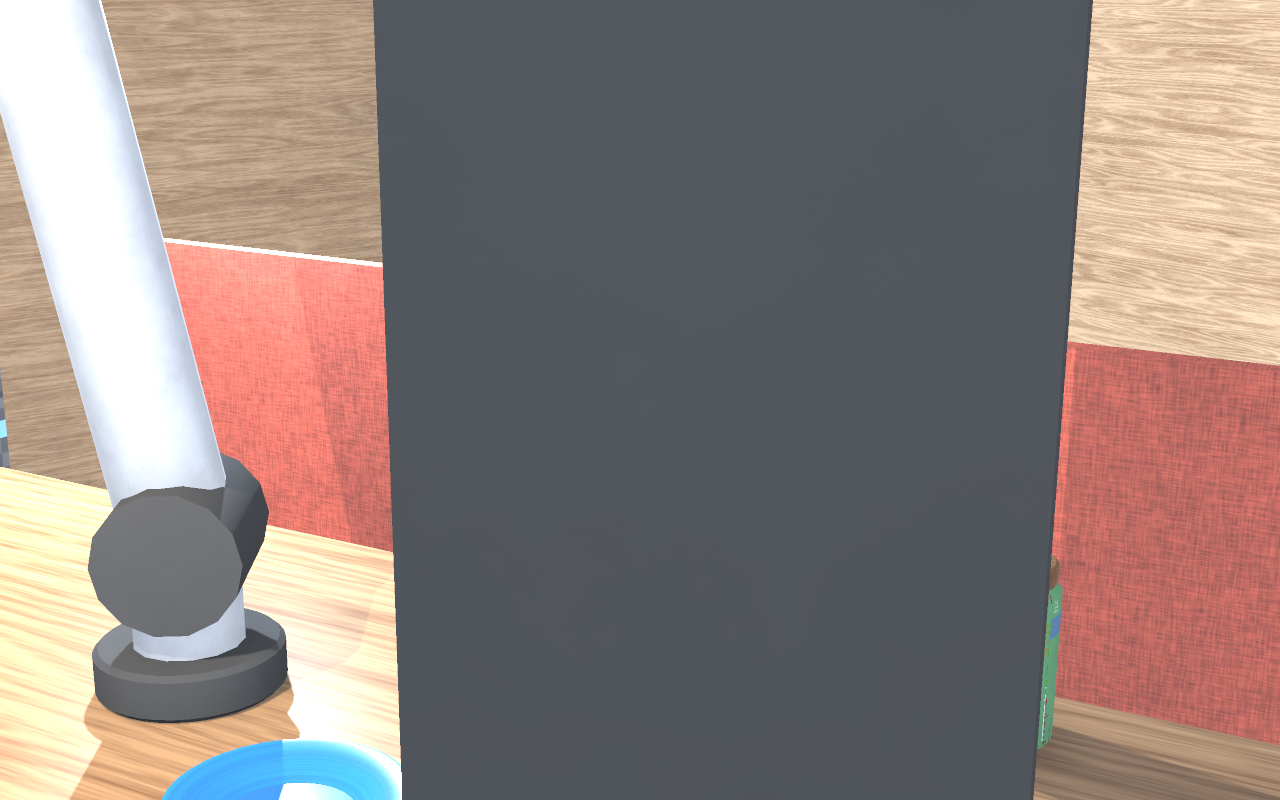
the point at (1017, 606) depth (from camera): 70 cm
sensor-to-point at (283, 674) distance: 118 cm
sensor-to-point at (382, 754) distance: 104 cm
